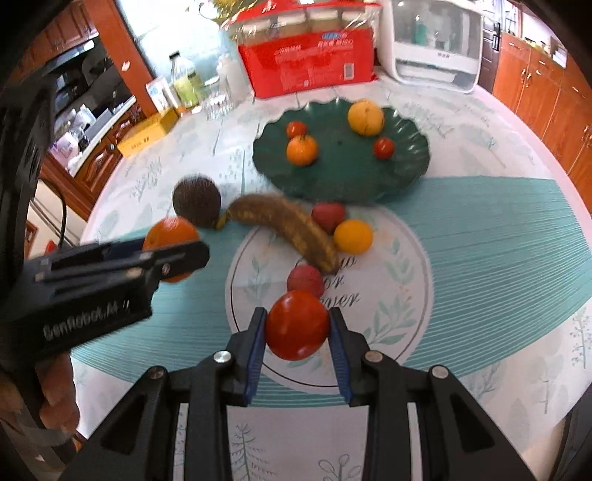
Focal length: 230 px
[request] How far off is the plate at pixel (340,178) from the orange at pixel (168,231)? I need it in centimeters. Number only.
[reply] 20.4
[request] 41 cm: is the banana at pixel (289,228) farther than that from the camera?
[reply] Nope.
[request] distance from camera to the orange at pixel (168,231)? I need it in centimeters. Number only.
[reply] 12.8
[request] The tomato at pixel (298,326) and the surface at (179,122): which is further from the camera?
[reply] surface at (179,122)
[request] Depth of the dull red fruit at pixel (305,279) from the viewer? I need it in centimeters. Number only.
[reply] 18.2
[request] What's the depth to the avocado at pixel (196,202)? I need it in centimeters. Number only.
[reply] 23.1
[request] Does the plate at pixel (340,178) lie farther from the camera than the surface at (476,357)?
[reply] Yep.
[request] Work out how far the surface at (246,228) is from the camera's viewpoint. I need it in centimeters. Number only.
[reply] 25.7
